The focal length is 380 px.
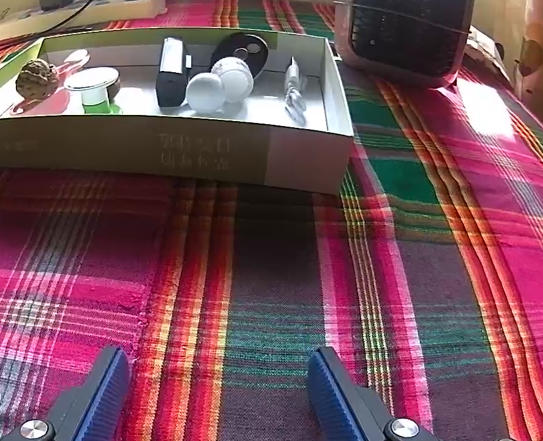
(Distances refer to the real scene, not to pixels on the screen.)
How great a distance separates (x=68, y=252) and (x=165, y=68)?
5.36 inches

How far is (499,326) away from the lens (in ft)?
0.471

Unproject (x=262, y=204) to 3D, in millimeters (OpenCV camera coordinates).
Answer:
(-4, -8, 178)

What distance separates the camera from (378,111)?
0.264 meters

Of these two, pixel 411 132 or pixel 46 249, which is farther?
pixel 411 132

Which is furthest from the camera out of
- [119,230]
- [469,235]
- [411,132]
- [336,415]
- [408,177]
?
[411,132]

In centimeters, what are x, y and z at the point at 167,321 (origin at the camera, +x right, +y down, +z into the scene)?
(-3.8, 3.7, 13.0)

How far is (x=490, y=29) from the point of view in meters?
0.521

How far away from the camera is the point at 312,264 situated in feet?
0.513

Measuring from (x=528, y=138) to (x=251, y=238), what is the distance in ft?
0.975

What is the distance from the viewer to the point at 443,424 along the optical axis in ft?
0.367

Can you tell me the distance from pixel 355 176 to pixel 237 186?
66 mm

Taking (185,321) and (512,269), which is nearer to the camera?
(185,321)

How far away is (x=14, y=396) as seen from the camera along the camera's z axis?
98mm

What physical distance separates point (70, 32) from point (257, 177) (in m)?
0.361

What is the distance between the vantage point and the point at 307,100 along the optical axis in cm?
25.5

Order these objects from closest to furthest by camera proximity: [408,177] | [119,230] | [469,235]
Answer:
1. [119,230]
2. [469,235]
3. [408,177]

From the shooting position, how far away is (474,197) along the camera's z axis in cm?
20.6

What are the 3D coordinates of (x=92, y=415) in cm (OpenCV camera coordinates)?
(-4.1, 4.5, 7.2)

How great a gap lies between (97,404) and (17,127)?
15.7 centimetres

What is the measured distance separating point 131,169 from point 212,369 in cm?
11.2

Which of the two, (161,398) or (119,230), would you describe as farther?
(119,230)

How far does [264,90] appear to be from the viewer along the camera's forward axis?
26.1 centimetres
